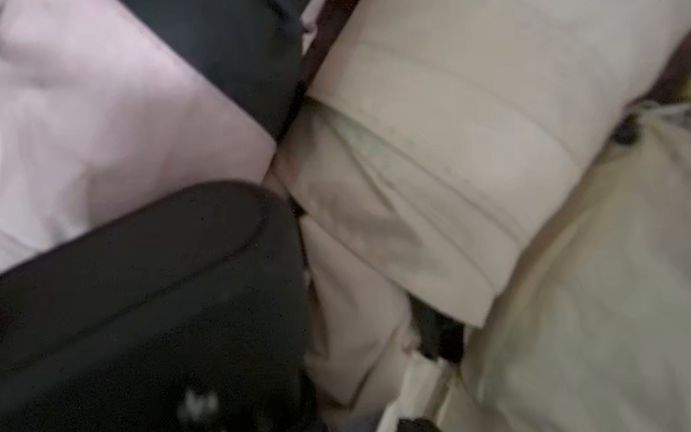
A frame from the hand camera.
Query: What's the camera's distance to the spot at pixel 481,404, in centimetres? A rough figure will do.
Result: 12 centimetres
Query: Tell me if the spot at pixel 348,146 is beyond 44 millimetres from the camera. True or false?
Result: True
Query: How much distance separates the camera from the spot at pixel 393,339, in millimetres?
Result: 96 millimetres
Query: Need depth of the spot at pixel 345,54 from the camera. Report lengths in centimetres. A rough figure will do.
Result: 9 centimetres
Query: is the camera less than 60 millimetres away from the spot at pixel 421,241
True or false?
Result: False
